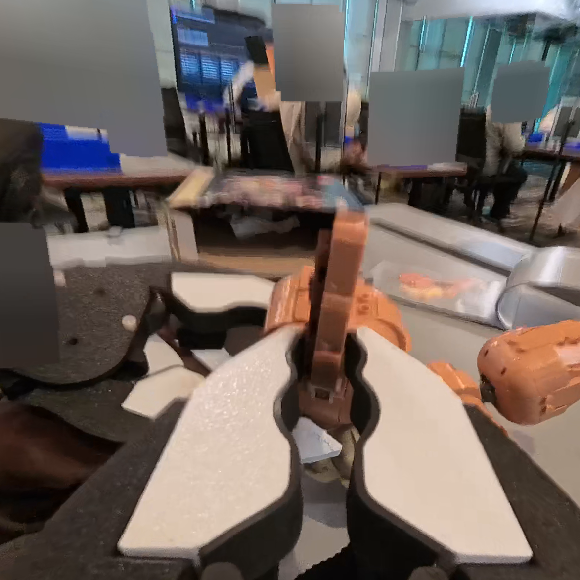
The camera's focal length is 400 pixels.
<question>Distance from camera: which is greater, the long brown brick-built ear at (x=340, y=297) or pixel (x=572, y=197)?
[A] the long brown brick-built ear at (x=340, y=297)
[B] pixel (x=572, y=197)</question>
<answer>B</answer>
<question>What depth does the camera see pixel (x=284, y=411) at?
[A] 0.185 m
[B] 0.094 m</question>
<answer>B</answer>
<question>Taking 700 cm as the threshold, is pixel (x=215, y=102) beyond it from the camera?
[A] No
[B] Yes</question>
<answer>A</answer>
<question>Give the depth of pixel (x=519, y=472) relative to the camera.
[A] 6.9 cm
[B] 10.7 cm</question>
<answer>A</answer>
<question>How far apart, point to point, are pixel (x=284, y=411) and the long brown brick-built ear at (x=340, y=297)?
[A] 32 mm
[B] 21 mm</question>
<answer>A</answer>
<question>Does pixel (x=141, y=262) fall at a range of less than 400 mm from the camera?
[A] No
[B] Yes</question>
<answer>B</answer>
